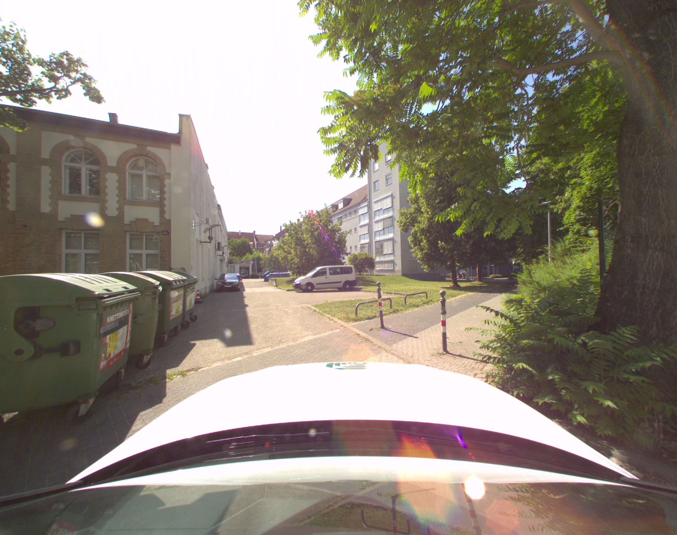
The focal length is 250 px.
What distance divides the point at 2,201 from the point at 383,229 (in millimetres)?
33708

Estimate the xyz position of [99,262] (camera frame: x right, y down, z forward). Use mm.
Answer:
(-10895, -147, 11315)

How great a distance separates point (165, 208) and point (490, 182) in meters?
13.2

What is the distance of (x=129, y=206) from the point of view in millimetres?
11243

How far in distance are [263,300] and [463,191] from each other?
11.2m

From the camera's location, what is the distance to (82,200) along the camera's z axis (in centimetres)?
1060

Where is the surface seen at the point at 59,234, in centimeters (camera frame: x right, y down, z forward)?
(-1155, -127, 1029)

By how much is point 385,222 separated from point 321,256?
14113 mm

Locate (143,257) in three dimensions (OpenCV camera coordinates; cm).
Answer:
(-909, -38, 1153)

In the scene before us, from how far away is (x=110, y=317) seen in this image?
8.81 ft

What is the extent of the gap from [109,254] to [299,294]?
922 centimetres

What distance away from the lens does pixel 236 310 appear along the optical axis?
943 cm

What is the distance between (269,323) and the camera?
23.1 ft

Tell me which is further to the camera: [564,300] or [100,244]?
[100,244]

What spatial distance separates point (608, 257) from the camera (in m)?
2.62

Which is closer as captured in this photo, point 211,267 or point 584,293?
point 584,293

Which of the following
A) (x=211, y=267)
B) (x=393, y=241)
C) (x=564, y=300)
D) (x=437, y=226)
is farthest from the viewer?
(x=393, y=241)

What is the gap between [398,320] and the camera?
684 centimetres

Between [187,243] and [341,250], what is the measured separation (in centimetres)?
1778

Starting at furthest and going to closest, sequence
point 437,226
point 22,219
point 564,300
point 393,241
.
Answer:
point 393,241, point 437,226, point 22,219, point 564,300

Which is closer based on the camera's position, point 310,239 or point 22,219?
point 22,219

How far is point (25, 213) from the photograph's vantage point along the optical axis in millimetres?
9861

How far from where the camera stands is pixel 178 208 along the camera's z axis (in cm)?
1181
